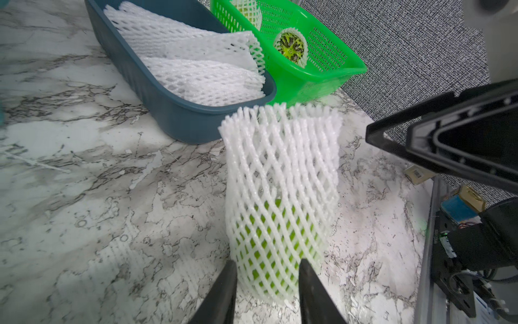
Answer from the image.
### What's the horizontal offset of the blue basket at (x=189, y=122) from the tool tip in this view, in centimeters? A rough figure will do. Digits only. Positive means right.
-7

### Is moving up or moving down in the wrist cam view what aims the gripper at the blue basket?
up

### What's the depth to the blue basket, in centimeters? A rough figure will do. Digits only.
18

